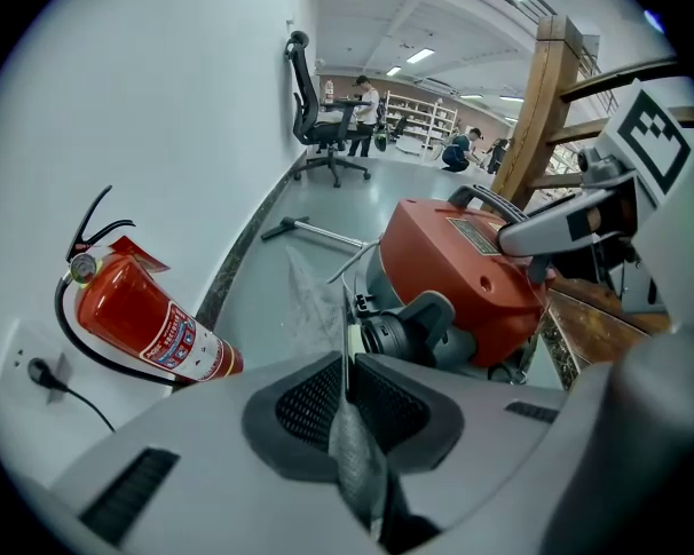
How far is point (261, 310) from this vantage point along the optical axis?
1.762 feet

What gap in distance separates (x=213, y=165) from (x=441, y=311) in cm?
70.3

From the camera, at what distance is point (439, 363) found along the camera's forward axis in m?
0.12

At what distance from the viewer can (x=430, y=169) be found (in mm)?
2127

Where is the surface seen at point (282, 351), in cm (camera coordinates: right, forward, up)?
(-18.5, 45.8, -21.4)

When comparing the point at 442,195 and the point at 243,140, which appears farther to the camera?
the point at 442,195

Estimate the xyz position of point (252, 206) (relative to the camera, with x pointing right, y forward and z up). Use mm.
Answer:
(-460, 742, 344)

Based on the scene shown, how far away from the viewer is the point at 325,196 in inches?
44.90

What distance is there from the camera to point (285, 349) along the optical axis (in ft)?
1.52

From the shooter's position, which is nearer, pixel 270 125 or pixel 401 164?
pixel 270 125

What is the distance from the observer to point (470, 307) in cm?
10.6

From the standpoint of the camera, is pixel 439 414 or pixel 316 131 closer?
pixel 439 414

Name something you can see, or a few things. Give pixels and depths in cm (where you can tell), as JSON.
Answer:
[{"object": "black inlet port", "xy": [404, 332], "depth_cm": 12.2}, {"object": "thin grey sheet", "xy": [351, 422]}]

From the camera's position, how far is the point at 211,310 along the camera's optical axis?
0.47 meters

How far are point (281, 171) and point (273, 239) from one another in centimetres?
68.0

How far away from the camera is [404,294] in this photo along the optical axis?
15.6cm

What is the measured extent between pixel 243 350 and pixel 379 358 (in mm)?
509

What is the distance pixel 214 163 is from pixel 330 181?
1.06 metres
